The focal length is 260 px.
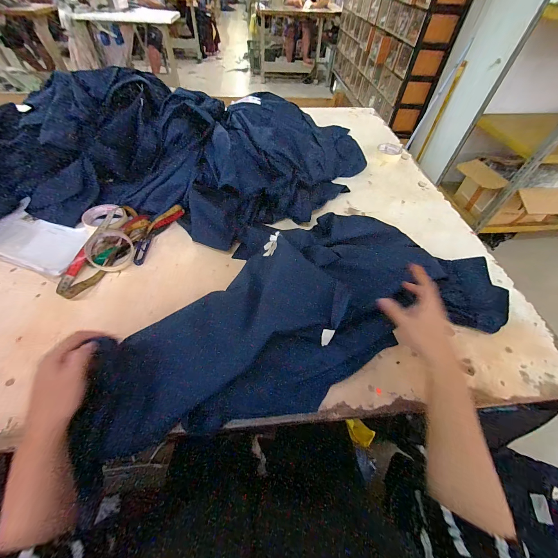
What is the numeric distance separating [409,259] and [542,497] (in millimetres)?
598

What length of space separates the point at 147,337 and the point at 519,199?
6.121ft

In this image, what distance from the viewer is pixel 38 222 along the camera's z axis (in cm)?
59.4

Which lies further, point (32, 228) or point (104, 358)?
point (32, 228)

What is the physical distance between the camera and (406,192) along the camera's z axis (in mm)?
729

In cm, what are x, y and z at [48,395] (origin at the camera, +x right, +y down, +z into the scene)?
(-26.5, 13.4, 29.9)

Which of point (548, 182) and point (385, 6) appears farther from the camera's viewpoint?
point (385, 6)

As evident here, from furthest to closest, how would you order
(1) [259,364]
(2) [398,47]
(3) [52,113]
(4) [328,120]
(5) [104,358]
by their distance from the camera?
(2) [398,47] > (4) [328,120] > (3) [52,113] > (1) [259,364] > (5) [104,358]

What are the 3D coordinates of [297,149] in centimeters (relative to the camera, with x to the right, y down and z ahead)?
(5.2, -35.9, 70.7)

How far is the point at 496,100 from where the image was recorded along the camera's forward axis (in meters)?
1.34

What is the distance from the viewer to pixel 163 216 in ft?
1.97

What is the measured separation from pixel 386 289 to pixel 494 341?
228mm

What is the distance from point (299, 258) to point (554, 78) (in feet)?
5.07

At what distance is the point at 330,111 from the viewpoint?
1086mm

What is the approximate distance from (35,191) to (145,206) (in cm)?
29.5

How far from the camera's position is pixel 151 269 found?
536mm

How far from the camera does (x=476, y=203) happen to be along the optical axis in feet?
4.95

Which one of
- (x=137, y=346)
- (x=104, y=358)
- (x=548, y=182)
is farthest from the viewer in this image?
(x=548, y=182)

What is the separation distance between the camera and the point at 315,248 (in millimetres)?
497

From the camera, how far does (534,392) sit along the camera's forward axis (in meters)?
0.40

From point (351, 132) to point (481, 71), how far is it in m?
1.16

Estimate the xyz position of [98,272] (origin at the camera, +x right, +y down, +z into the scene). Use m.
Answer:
(-0.367, -0.014, 0.523)

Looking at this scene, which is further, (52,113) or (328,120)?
(328,120)
